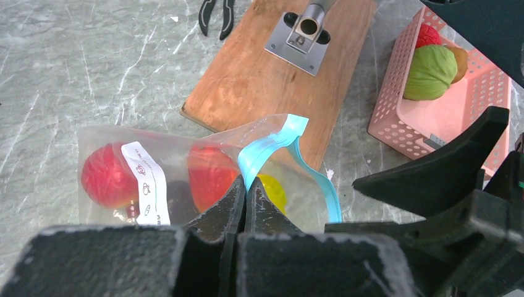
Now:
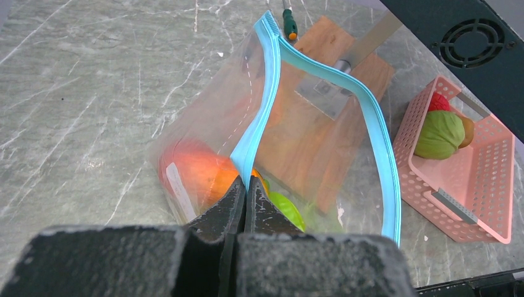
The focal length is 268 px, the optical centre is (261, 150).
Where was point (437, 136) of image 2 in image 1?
[427, 76]
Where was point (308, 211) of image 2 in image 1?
[294, 181]
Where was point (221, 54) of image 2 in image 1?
[176, 19]
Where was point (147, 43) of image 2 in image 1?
[87, 20]
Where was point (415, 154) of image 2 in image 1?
[405, 98]
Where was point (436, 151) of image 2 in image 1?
[427, 91]
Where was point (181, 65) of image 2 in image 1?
[132, 40]
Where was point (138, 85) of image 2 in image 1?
[85, 72]
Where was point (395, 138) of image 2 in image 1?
[382, 84]
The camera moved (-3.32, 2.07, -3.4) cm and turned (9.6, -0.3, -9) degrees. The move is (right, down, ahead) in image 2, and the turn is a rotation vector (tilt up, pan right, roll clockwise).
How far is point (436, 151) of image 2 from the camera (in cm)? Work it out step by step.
Match in image 1: (427, 91)
Lens distortion: small
Corrected for the turn = (427, 91) rotated by (-9.6, 0.3, 9) degrees = (430, 163)
Shift in y = 163 − 151 = 12 px
Pixels from centre = 163 − 150 = 13 px
Depth = (focal length × move down − pixels from centre × move ahead) ÷ shift = (268 × 2.07 − 13 × (-3.4)) ÷ 12 = (554.76 − (-44.2)) ÷ 12 = 598.96 ÷ 12 = 49.9 cm
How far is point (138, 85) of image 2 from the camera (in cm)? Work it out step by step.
Match in image 1: (85, 72)
Lens distortion: small
Corrected for the turn = (85, 72) rotated by (-9.6, 0.3, 9) degrees = (104, 94)
Shift in x = 104 − 138 = -34 px
Pixels from centre = 104 − 261 = -157 px
Depth = (focal length × move right − pixels from centre × move ahead) ÷ shift = (268 × (-3.32) − (-157) × (-3.4)) ÷ (-34) = (-889.76 − 533.8) ÷ (-34) = -1423.56 ÷ (-34) = 41.9 cm
